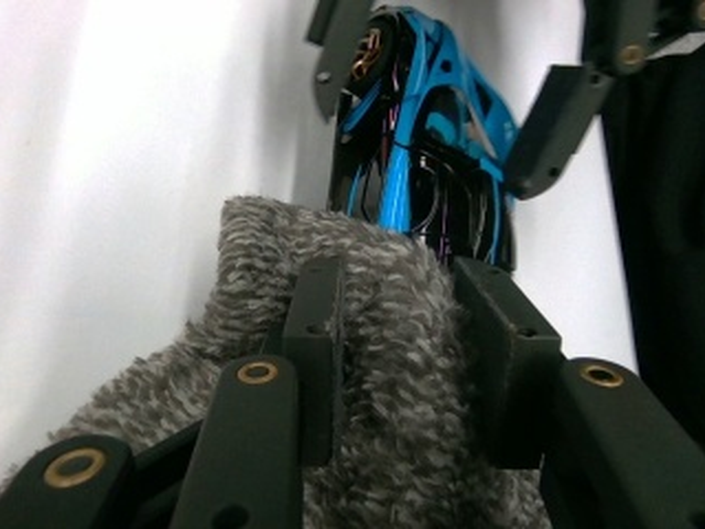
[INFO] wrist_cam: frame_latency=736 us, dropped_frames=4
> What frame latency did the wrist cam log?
736 us
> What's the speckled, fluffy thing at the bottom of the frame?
A grey fuzzy cloth
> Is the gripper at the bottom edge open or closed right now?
It's open, with a gap between the fingers and fuzzy material in that gap.
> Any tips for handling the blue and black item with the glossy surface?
Grip it gently by its sides so the glossy surface doesn't get scratched.
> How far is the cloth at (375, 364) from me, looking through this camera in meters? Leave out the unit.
0.089
